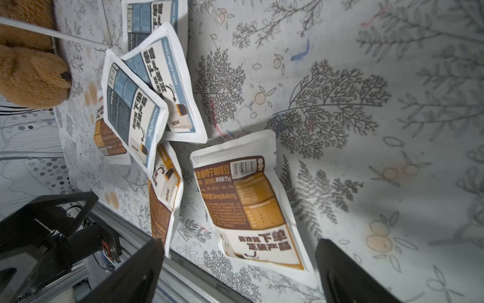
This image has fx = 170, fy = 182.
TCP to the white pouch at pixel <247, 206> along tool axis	0.037 m.
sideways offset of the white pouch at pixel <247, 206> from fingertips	Right: 0.006 m.
